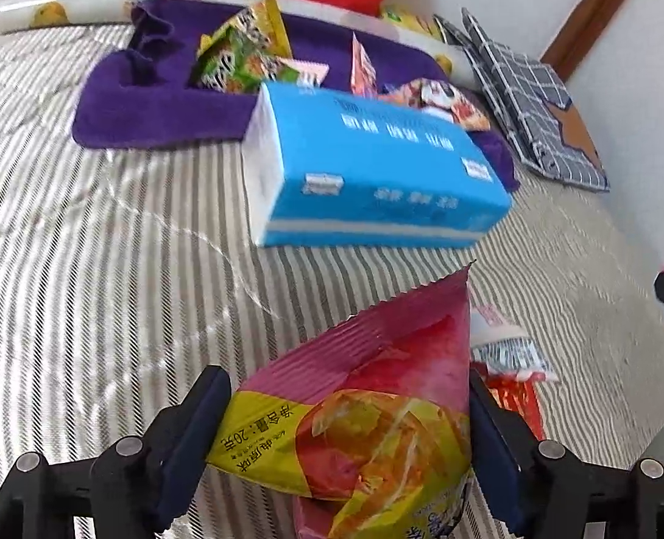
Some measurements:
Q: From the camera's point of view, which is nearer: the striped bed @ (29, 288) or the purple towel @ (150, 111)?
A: the striped bed
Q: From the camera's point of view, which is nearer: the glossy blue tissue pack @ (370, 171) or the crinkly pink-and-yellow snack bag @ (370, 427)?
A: the crinkly pink-and-yellow snack bag
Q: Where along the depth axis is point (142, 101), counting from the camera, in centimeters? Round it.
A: 19 cm
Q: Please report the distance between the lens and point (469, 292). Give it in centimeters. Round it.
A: 24 cm
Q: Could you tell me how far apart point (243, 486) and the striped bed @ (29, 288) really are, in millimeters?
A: 135 mm
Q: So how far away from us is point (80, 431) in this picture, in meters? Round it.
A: 0.12 m
